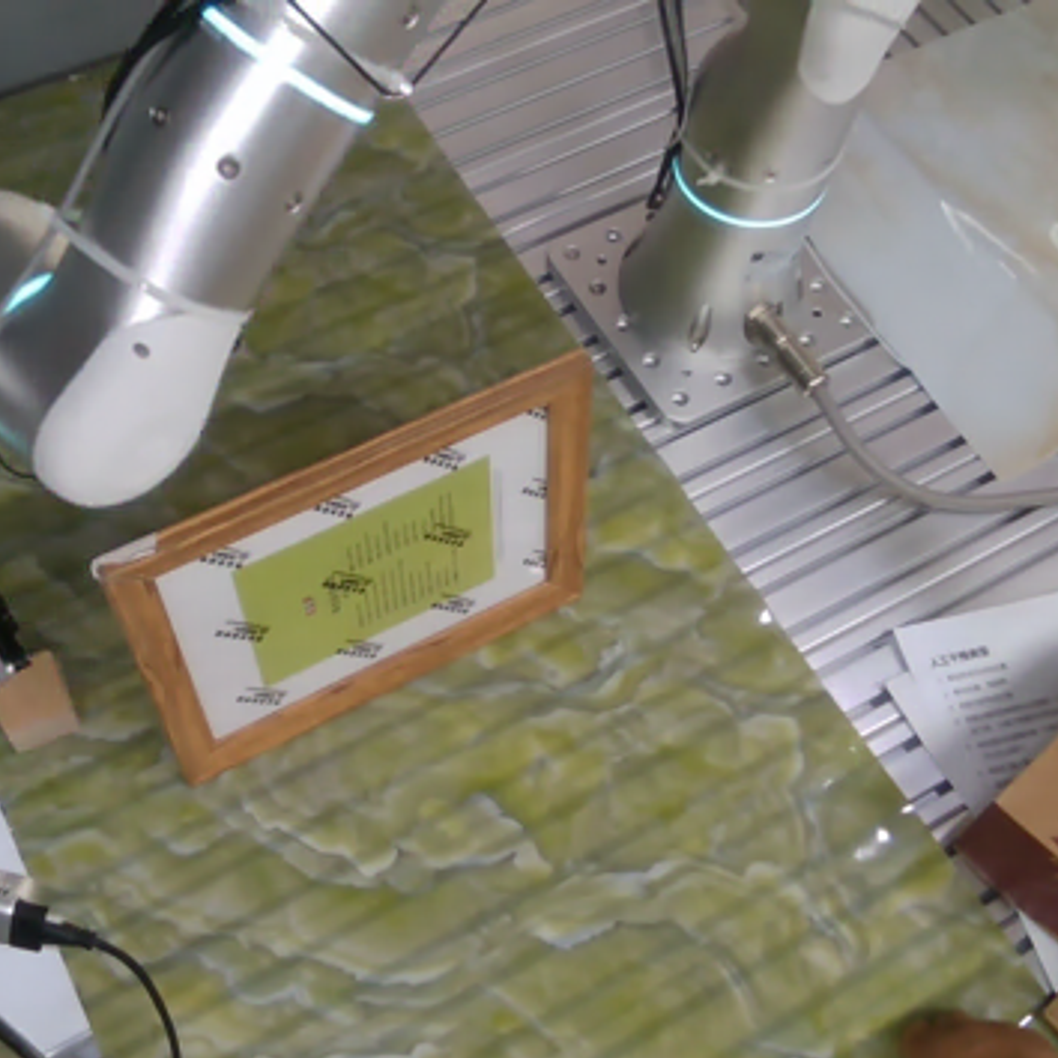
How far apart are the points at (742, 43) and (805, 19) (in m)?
0.07
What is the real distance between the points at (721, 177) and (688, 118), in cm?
5.4
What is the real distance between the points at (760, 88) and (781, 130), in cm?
3.7
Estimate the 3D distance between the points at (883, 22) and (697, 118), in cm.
16.1
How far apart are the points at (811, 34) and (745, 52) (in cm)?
7.0
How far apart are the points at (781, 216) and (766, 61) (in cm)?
15.4
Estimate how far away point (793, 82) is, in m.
0.96
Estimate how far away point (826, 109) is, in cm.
98.3
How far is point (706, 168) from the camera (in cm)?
106.2
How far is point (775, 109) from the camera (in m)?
0.98
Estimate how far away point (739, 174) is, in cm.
104.5
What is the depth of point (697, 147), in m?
1.06
